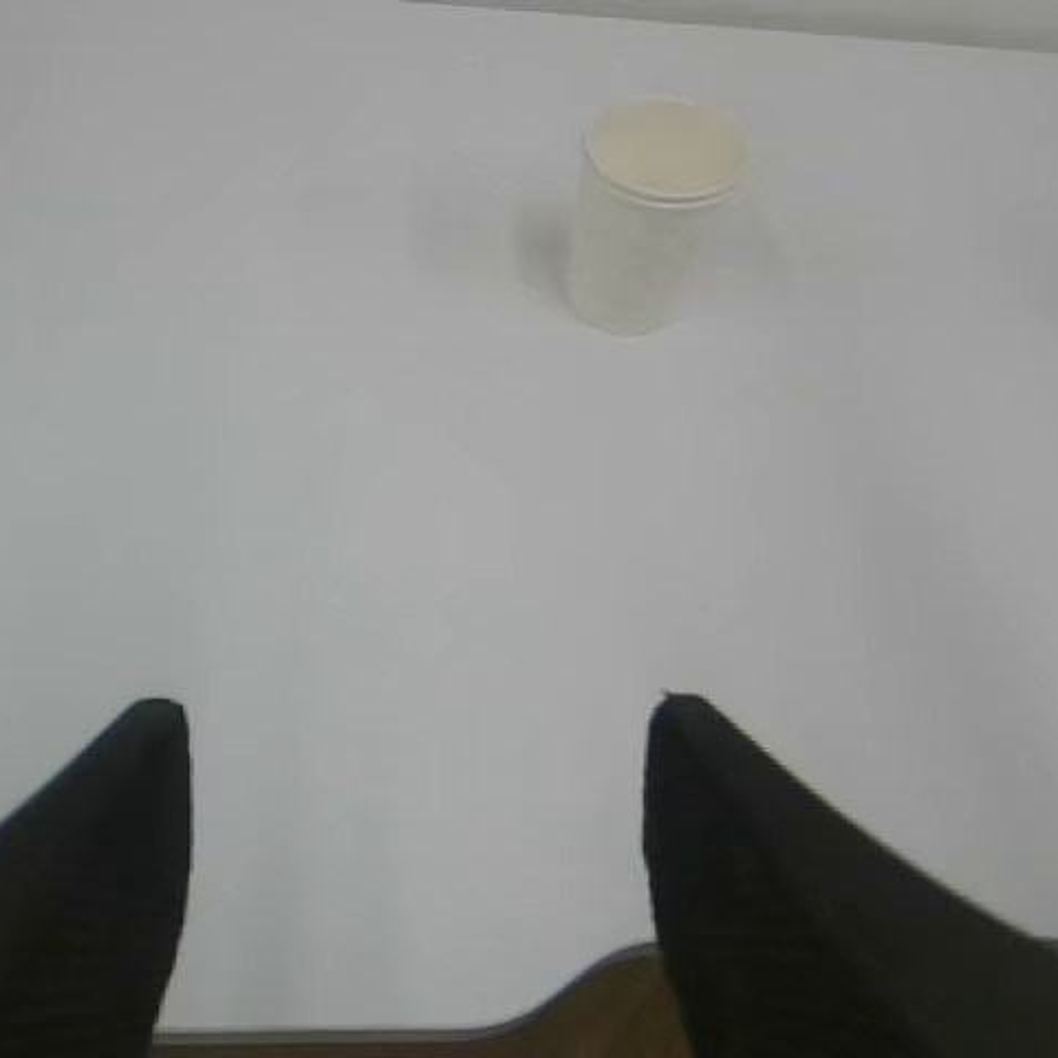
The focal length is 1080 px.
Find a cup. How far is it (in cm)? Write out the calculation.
Pixel: (666, 159)
Edge pixels: (586, 319), (688, 101)
Span in the image = √((688 - 586)² + (319 - 101)²) = 241 px
Real span ≈ 10.5 cm
Depth = focal length · real span / span in the image = 1080 · 10.5 / 241 = 47.1 cm
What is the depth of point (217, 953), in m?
0.32
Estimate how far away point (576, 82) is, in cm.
63.9
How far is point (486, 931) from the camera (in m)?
0.33
